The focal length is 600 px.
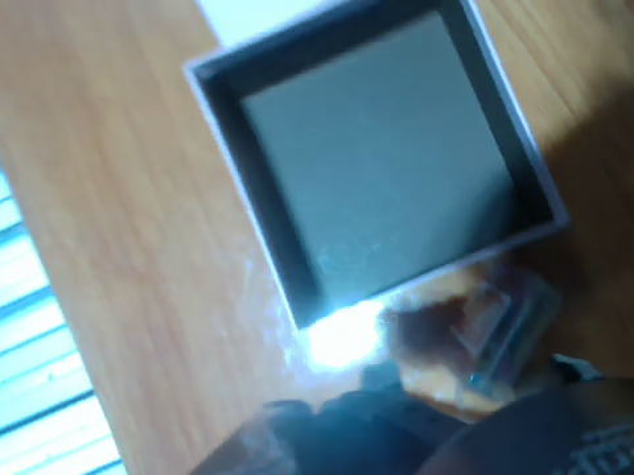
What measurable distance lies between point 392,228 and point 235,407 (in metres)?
0.146

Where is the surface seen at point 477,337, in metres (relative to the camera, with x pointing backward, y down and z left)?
(-0.312, 0.053, -0.085)

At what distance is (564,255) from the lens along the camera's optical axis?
0.347 metres

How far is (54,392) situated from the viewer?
0.392 metres

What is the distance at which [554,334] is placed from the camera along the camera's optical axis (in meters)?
0.347

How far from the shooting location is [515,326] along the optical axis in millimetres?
303

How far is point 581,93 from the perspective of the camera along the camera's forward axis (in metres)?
0.350

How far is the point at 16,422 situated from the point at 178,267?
0.471 feet

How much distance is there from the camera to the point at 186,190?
38.3 cm

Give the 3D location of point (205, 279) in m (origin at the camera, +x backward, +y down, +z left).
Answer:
(-0.379, 0.026, 0.069)

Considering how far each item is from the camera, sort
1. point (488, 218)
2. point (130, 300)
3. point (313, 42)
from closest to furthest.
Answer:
1. point (313, 42)
2. point (488, 218)
3. point (130, 300)

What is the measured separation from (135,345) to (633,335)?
302 millimetres

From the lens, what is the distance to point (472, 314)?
0.330m

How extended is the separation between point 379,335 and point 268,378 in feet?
0.240

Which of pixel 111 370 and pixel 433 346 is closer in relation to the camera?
pixel 433 346

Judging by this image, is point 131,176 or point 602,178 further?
point 131,176

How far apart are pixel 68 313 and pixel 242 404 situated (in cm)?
12.4

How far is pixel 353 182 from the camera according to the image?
0.365m

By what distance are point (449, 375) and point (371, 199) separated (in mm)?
116

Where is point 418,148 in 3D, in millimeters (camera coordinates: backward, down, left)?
(-360, -54, -61)

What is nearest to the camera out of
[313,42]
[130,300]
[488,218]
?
[313,42]

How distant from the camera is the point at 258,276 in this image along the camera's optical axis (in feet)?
1.229

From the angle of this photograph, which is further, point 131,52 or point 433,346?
point 131,52
